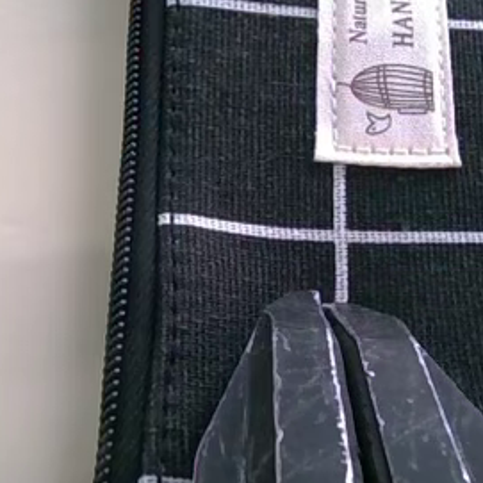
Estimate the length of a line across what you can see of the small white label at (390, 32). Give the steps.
Actual size ≈ 2.4 cm
Edge pixels: (318, 32), (449, 33)
Apparent size = √((449 − 318)² + (33 − 32)²) = 131 px
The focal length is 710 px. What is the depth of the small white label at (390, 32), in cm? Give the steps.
Depth = focal length × actual size / apparent size = 710 × 2.4 / 131 = 13.0 cm
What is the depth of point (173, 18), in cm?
11.5
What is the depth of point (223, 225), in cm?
10.6
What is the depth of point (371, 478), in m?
0.06
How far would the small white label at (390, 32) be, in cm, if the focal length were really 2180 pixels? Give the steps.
Depth = focal length × actual size / apparent size = 2180 × 2.4 / 131 = 39.9 cm
